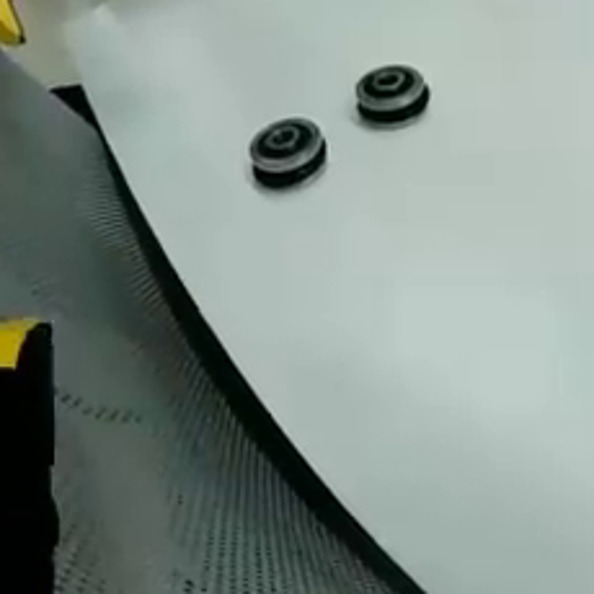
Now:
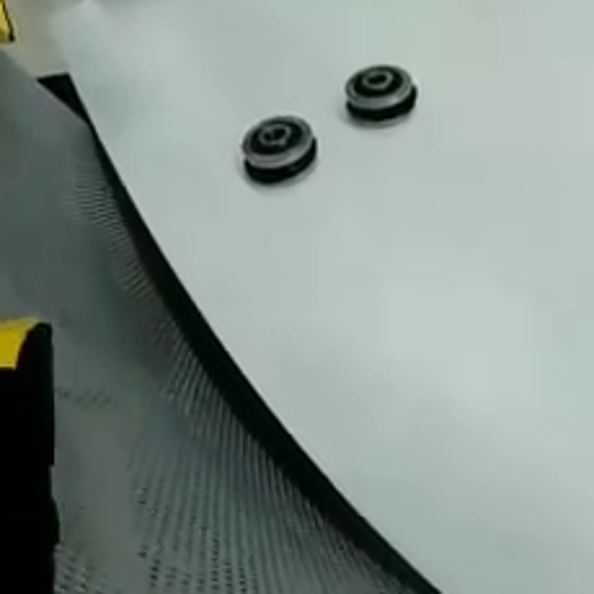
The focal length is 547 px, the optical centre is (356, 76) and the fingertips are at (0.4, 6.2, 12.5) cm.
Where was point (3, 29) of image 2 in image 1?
[13, 31]
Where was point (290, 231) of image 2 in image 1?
[299, 235]
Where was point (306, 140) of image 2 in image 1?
[315, 143]
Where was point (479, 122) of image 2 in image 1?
[490, 123]
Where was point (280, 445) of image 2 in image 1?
[282, 452]
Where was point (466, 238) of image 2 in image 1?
[478, 241]
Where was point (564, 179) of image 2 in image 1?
[579, 178]
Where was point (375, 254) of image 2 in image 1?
[385, 258]
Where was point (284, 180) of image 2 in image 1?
[293, 184]
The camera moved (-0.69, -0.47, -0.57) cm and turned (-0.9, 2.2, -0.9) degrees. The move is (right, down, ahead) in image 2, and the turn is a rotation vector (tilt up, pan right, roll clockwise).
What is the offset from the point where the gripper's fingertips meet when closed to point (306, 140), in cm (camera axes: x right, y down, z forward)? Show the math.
Same point in image 1: (315, 143)
Lens distortion: small
Without the rotation = (315, 143) rotated by (0.9, -2.2, 0.9) degrees = (293, 134)
Shift in x = 293 - 306 = -13 px
Pixels from centre = 293 - 356 = -63 px
Depth = (focal length * move right - pixels from centre * move ahead) / shift = (547 * (-0.69) - (-63) * (-0.57)) / (-13) = (-377.43 - 35.91) / (-13) = -413.34 / (-13) = 31.8 cm
Right of the camera = (x - centre x) * depth / focal length = (306 - 356) * 31.8 / 547 = -2.9 cm
Down from the camera = (y - centre y) * depth / focal length = (140 - 76) * 31.8 / 547 = 3.7 cm
Offset = (right, down, depth) - fingertips = (-2.9, 3.7, 31.8) - (0.4, 6.2, 12.5) = (-3.3, -2.5, 19.3) cm
If I closed now, would that point be between the fingertips? no
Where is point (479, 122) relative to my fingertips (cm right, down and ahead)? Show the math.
Same point in image 1: (490, 123)
Lens distortion: too large to triangulate
Depth: about 32.2 cm
Right of the camera = (x - centre x) * depth / focal length = (479 - 356) * 32.2 / 547 = 7.2 cm
Down from the camera = (y - centre y) * depth / focal length = (122 - 76) * 32.2 / 547 = 2.7 cm
Offset = (right, down, depth) - fingertips = (7.2, 2.7, 32.2) - (0.4, 6.2, 12.5) = (6.8, -3.5, 19.7) cm
If I closed now, would that point be between the fingertips? no
